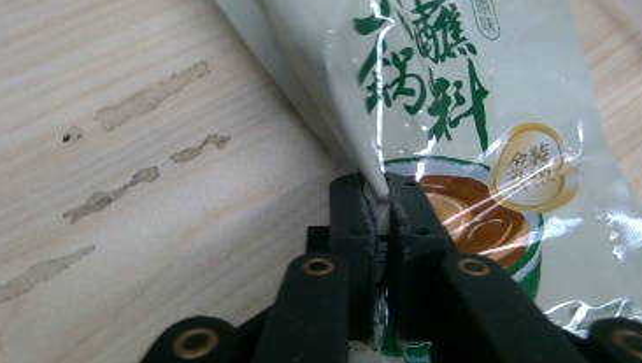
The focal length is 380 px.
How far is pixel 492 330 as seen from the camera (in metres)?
0.054

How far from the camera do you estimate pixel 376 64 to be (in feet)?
0.316

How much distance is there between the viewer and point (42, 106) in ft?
0.408

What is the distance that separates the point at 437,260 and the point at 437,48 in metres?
0.061

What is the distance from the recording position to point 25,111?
4.87 inches

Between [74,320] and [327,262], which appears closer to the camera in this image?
[327,262]

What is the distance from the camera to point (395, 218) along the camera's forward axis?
0.266 ft

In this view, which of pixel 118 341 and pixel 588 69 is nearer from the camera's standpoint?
pixel 118 341

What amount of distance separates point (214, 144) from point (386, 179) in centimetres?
5.8

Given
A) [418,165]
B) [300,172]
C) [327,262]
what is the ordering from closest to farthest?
[327,262]
[418,165]
[300,172]

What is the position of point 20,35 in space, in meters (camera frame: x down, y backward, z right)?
(-0.049, -0.132, -0.102)

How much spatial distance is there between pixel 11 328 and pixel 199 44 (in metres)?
0.099

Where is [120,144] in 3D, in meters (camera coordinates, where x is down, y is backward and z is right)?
(-0.012, -0.121, -0.063)

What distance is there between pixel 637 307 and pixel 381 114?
0.094 metres

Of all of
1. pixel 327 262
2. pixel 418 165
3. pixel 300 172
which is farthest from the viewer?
pixel 300 172

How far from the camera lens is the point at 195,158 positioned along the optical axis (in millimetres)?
120

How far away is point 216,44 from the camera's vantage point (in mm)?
132

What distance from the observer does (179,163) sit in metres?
0.119

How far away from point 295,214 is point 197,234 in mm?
29

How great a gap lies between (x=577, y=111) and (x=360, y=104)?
0.277 feet

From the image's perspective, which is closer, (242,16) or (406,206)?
(406,206)

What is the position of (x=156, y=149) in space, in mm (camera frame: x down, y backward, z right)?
(-10, -121, -51)

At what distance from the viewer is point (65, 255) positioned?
111 mm
